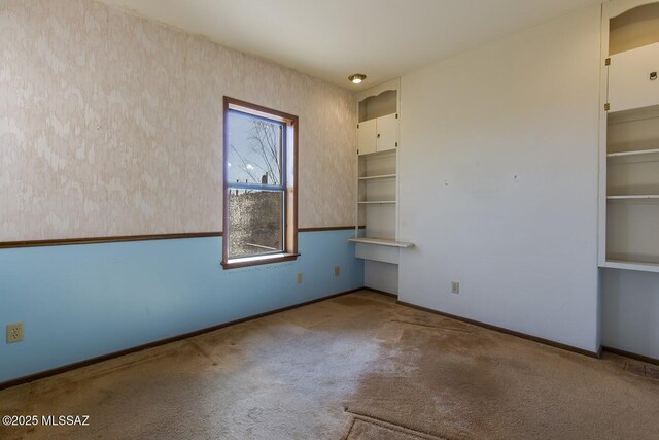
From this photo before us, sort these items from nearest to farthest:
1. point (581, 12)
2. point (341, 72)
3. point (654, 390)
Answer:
point (654, 390) → point (581, 12) → point (341, 72)

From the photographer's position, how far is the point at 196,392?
6.68 ft

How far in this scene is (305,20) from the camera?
105 inches

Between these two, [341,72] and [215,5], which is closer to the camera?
[215,5]

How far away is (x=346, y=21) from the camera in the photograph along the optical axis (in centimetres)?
270

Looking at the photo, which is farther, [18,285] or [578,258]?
[578,258]

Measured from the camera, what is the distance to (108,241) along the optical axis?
8.03 feet

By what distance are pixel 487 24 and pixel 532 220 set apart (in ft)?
5.78

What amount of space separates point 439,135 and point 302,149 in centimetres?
157

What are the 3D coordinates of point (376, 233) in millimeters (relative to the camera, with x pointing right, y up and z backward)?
(655, -187, -4434)

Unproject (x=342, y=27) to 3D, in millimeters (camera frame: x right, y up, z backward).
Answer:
(113, 1692, -2785)

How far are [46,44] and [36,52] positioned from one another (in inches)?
3.4

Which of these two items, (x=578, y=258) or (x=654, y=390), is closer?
(x=654, y=390)

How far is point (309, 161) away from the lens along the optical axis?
12.7ft

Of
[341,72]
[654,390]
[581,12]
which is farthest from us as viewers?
[341,72]

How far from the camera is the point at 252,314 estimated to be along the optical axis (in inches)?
133

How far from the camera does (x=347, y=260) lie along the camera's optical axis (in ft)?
14.4

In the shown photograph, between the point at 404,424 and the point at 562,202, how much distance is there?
222 centimetres

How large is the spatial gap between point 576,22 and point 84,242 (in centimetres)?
421

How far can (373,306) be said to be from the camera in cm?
383

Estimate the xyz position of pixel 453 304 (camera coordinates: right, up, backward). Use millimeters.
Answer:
(1343, -914, -3430)

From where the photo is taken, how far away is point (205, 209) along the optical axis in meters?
2.99

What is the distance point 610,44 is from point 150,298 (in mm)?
4324
